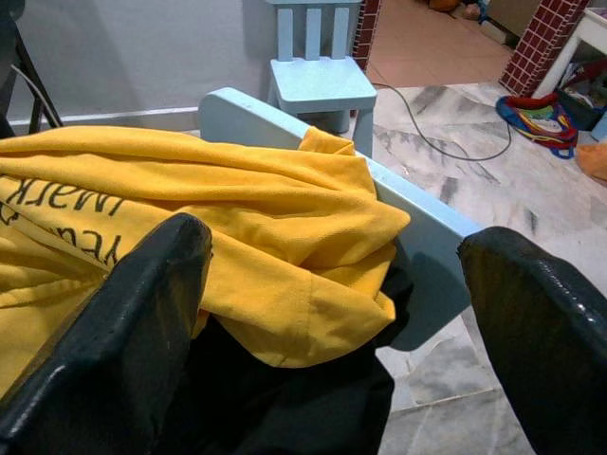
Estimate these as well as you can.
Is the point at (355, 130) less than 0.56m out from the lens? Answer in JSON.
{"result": false}

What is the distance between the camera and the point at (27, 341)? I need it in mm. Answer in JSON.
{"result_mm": 236}

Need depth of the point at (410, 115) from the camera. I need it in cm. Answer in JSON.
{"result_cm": 151.8}

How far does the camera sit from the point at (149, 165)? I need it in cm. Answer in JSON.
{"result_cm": 27.5}

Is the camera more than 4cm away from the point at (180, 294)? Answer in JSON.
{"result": true}

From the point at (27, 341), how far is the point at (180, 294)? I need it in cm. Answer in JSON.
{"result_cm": 21.9}

